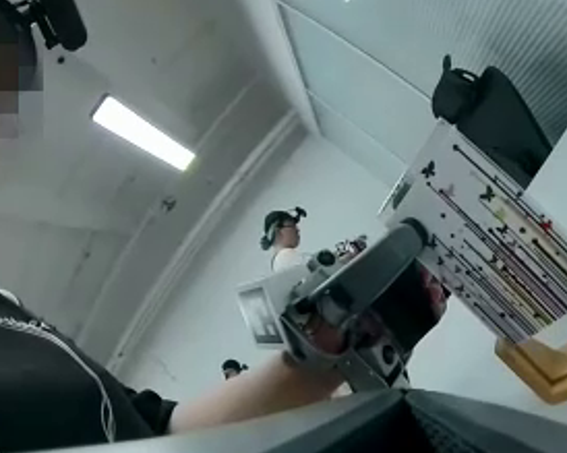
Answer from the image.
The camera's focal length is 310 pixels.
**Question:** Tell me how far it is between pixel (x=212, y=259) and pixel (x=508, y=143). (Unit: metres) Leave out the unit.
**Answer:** 4.02

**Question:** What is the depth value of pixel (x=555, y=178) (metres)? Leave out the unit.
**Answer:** 0.41

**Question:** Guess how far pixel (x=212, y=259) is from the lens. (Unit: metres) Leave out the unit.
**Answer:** 4.43

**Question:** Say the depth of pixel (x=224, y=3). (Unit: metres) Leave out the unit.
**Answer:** 2.51

